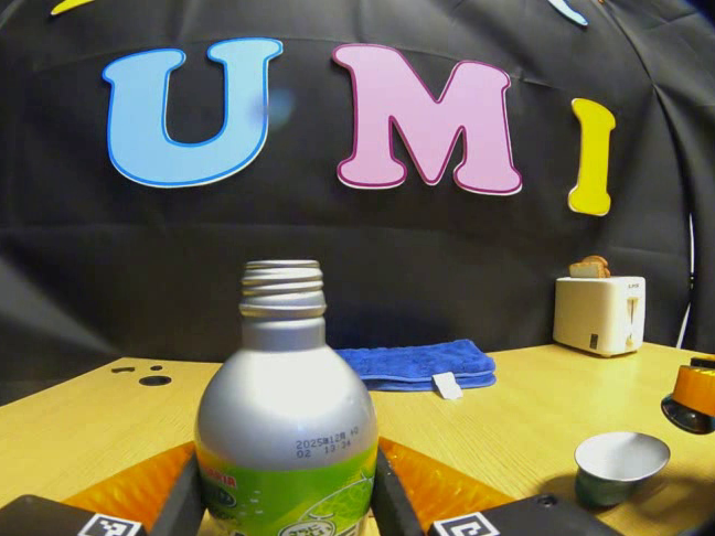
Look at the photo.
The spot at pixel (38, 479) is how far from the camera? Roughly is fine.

0.15 m

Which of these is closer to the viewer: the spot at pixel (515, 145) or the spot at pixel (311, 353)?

the spot at pixel (311, 353)

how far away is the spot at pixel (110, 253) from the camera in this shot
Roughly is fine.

0.45 m

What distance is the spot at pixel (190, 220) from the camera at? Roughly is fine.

0.47 m

